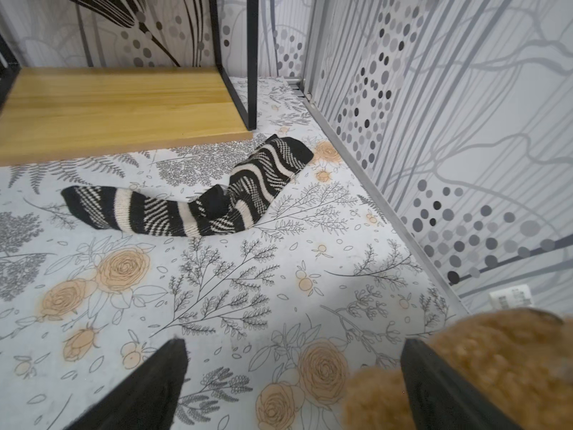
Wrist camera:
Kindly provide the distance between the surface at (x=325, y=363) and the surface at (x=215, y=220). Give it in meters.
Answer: ~0.147 m
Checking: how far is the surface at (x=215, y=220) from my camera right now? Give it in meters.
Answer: Its depth is about 0.226 m.
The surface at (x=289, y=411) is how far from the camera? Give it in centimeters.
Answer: Depth: 16.6 cm.
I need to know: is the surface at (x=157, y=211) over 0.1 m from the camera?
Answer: Yes.
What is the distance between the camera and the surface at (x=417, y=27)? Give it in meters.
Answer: Depth: 0.305 m.
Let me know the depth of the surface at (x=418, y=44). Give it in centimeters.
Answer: I'd estimate 30.7 cm.
